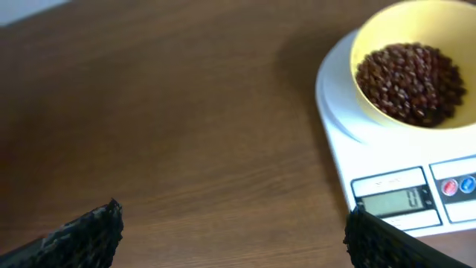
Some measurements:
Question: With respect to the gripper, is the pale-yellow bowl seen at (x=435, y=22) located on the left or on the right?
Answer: The pale-yellow bowl seen at (x=435, y=22)? right.

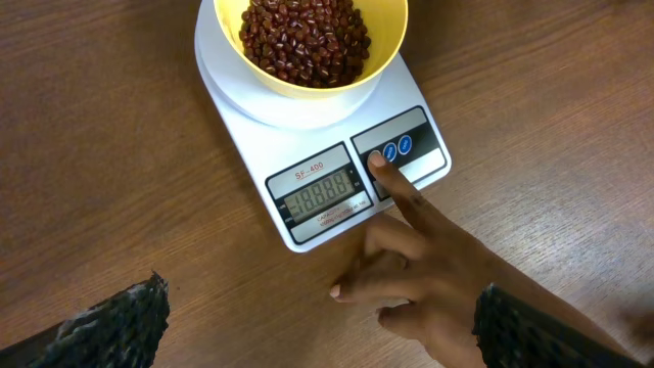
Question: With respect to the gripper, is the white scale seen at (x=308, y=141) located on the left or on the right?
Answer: The white scale seen at (x=308, y=141)? left.

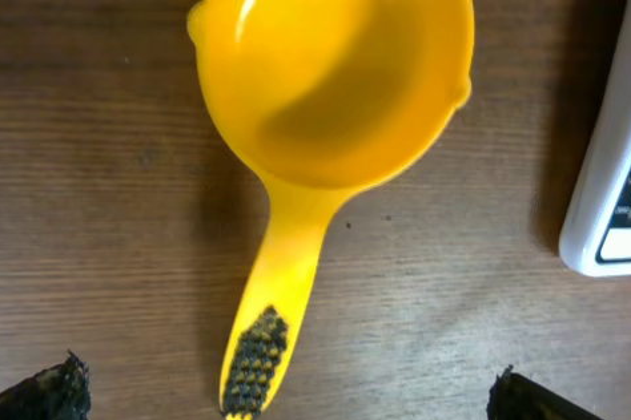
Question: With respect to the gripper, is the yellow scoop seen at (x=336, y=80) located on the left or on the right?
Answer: The yellow scoop seen at (x=336, y=80)? right.

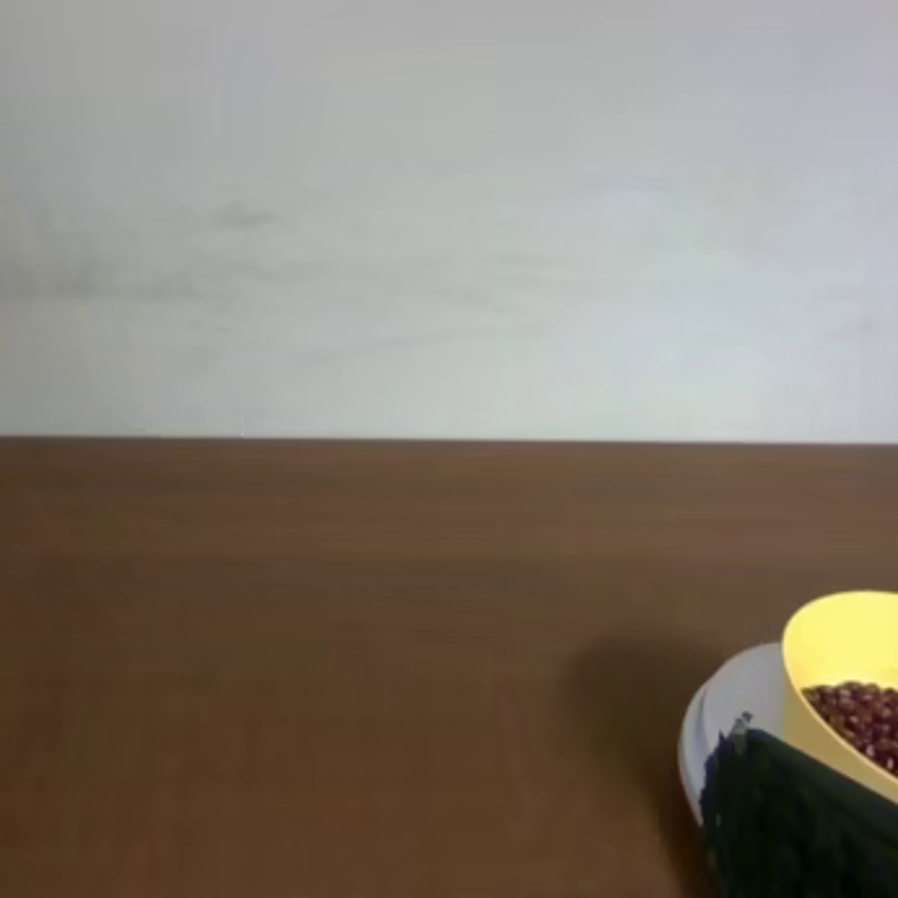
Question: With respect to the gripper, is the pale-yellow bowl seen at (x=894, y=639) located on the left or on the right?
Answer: The pale-yellow bowl seen at (x=894, y=639)? right.

